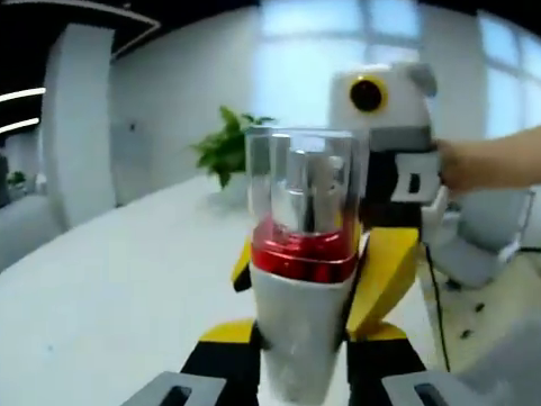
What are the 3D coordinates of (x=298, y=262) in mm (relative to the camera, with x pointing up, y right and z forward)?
(-18, 8, 70)

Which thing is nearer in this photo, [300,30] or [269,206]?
[269,206]

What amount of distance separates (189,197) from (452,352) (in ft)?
5.560

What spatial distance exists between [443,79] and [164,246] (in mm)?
2427

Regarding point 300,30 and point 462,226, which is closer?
point 462,226

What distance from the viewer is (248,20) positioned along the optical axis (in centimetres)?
195.2

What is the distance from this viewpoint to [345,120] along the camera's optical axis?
0.500 feet

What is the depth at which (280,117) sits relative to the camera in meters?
2.162

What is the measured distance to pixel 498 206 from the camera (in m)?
0.959

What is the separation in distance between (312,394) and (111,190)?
3.163 m

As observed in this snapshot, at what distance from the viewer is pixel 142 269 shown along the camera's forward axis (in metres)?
0.492

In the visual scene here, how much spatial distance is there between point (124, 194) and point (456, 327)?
152.42 inches

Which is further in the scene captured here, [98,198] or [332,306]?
[98,198]

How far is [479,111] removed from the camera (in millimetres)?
1486

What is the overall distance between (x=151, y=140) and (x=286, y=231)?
3.017 m

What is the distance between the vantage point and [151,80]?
2.405 metres

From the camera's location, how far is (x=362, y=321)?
0.065 meters

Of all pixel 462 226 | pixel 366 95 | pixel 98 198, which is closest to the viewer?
pixel 366 95

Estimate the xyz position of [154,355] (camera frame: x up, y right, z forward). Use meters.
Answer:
(-0.218, -0.178, 0.267)

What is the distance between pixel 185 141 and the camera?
2479 millimetres

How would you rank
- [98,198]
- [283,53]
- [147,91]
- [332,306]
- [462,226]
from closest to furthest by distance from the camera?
[332,306]
[462,226]
[283,53]
[98,198]
[147,91]

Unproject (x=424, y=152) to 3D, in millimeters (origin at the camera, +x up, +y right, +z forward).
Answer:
(36, 103, 134)

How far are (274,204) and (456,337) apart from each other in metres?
1.638
